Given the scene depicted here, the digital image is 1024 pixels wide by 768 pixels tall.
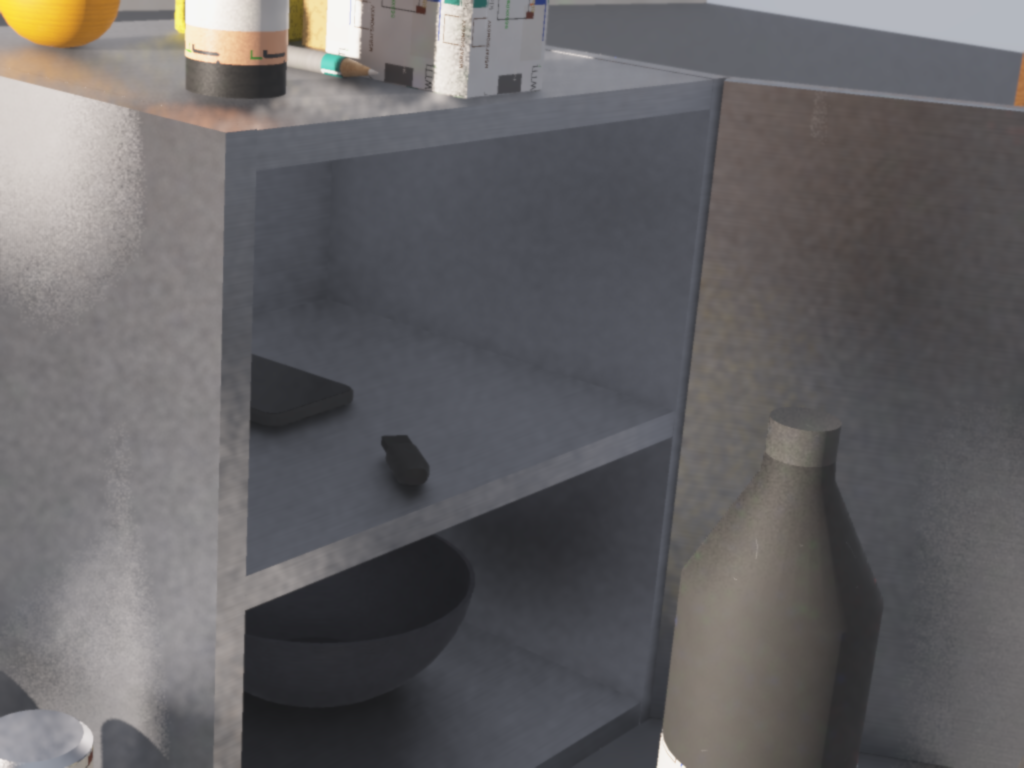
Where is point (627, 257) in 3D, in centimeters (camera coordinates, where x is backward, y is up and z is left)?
(-96.6, 7.6, -6.9)

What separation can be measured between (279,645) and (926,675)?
398 mm

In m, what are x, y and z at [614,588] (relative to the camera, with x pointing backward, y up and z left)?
(-1.025, -0.131, -0.065)

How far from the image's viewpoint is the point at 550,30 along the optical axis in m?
4.898

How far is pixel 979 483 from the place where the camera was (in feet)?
3.120

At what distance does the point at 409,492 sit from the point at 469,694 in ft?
0.828

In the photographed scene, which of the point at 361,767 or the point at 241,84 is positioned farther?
the point at 361,767

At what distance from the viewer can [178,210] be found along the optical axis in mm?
662

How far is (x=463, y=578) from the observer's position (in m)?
1.037

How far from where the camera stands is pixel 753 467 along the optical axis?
3.200 ft

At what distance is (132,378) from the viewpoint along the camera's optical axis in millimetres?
706

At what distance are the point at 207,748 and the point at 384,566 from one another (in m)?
0.375

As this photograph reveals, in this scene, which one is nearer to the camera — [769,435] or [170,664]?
[769,435]

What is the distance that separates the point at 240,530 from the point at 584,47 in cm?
399.1

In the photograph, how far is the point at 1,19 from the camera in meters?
4.151

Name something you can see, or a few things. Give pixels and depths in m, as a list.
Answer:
- bottle (776, 619): 0.661 m
- pen (326, 63): 0.799 m

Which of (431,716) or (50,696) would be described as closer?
(50,696)

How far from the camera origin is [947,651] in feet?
3.237
